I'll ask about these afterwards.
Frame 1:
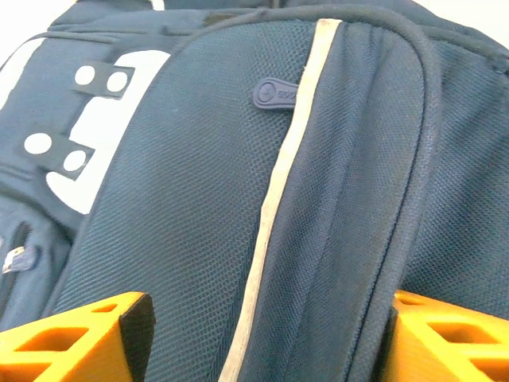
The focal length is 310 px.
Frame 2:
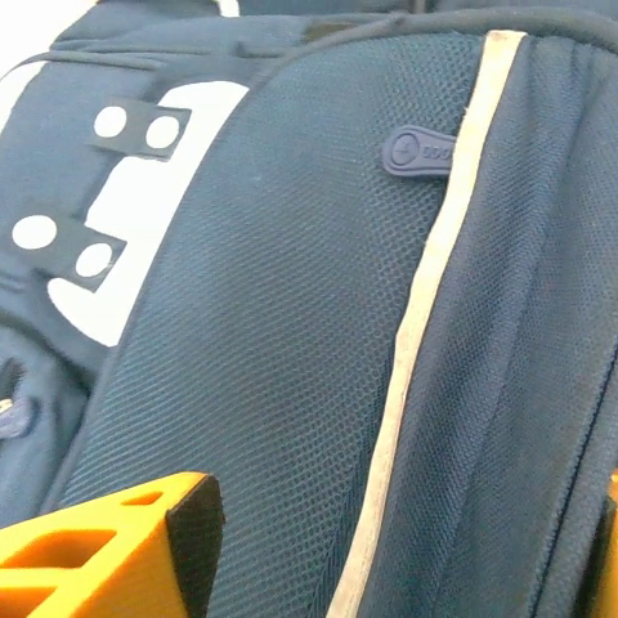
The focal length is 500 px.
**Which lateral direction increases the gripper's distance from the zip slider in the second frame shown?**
right

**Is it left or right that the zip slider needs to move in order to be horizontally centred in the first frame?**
right

